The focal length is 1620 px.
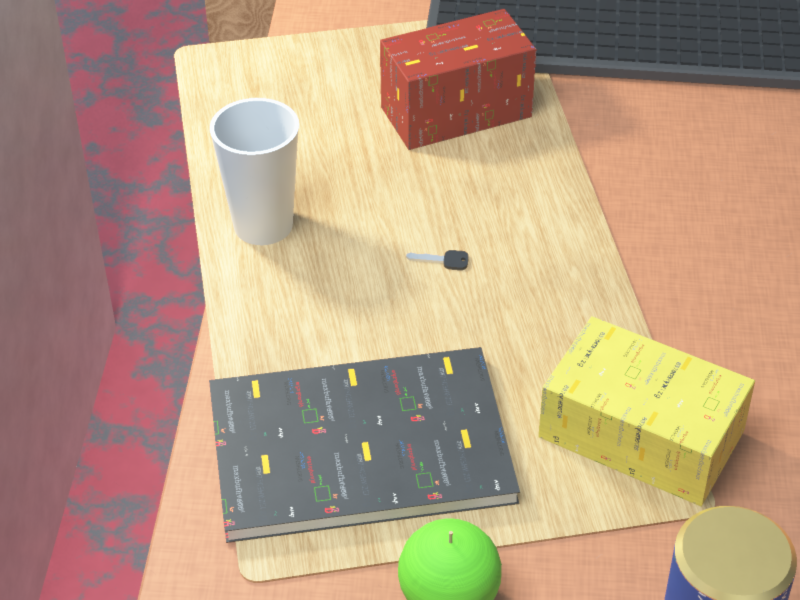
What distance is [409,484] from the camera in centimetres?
114.6

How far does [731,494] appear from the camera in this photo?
45.64 inches

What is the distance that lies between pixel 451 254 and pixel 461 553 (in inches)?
13.52

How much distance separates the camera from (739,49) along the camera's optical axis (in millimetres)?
1503

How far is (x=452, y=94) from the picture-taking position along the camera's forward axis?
1.401 metres

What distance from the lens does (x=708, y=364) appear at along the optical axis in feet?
3.831

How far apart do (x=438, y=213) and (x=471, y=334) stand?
14.3cm

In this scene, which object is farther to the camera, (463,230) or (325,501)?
(463,230)

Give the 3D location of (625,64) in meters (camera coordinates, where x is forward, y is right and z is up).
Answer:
(1.488, 0.207, 0.216)

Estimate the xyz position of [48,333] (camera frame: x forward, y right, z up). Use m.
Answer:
(2.022, -0.438, -0.042)

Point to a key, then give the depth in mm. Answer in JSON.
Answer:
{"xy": [447, 260], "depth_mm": 1322}

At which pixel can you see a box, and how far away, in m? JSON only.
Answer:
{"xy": [645, 409], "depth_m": 1.138}

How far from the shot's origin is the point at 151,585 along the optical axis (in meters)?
1.107

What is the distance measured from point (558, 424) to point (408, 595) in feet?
0.611

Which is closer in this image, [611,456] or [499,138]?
[611,456]

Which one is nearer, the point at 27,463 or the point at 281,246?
the point at 281,246

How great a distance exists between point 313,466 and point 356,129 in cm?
39.6

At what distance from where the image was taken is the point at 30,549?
199.3cm

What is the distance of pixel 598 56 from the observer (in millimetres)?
1492
